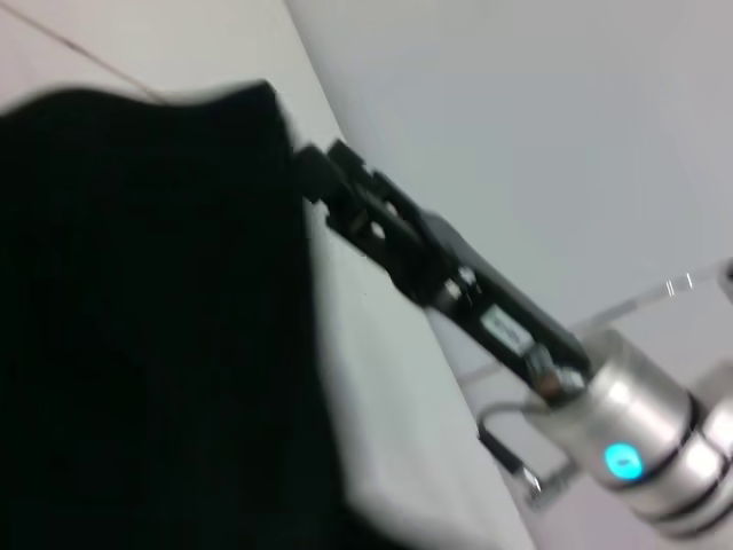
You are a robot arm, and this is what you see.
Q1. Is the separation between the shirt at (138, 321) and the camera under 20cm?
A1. no

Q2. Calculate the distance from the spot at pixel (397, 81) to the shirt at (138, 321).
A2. Around 55.7cm.

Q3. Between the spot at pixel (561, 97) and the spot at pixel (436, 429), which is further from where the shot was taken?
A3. It would be the spot at pixel (561, 97).

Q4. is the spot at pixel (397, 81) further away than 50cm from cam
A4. yes

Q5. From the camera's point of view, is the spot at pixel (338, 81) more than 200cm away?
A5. no

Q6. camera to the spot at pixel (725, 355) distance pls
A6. The camera is 62.1cm from the spot at pixel (725, 355).

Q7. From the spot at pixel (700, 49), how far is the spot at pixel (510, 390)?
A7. They're about 36.1cm apart.

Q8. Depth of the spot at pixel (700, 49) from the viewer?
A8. About 64.3cm from the camera.

